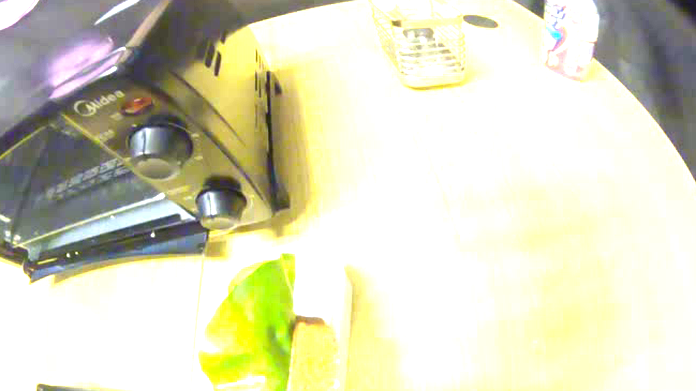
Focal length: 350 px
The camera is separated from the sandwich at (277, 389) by 91 mm.
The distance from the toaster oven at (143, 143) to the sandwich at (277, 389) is 159 mm.
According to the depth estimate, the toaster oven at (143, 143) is 168 mm from the camera.
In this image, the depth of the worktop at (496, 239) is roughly 256 mm.
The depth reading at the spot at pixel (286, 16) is 552 mm.
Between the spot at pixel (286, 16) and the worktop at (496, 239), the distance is 547 mm.
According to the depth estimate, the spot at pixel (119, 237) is 281 mm from the camera.
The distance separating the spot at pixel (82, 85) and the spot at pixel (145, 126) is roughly 47 mm.
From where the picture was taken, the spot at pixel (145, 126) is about 167 mm away.
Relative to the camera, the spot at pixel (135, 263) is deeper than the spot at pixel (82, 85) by 166 mm.
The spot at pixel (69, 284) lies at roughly 308 mm from the camera.
